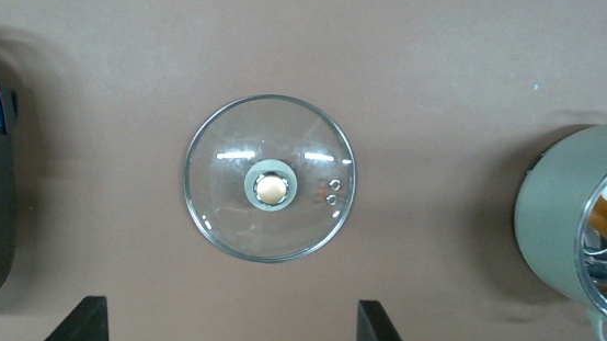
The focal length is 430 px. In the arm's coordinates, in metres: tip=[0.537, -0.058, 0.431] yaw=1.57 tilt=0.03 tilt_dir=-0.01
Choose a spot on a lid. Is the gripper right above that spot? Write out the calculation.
Lid: at (270, 175)
Spot straight below the gripper: (252, 174)
Offset right in the picture ≈ 0.023 m
Offset up in the picture ≈ 0.000 m
Picture right, in the arm's axes = (cos(yaw), sin(yaw)) = (cos(1.57), sin(1.57)) = (0.001, 1.000)
Picture up, in the arm's axes = (-sin(yaw), cos(yaw)) = (-1.000, 0.001)
Move = offset right · picture right + offset up · picture up = 0.023 · (0.001, 1.000) + 0.000 · (-1.000, 0.001) = (0.000, 0.023) m
Target = tip + move = (0.537, -0.058) + (0.000, 0.023) = (0.537, -0.035) m
Distance to move = √(0.000² + 0.023²) = 0.023 m
Lined up (within 0.02 m)? 0.023 ≥ 0.02, so no
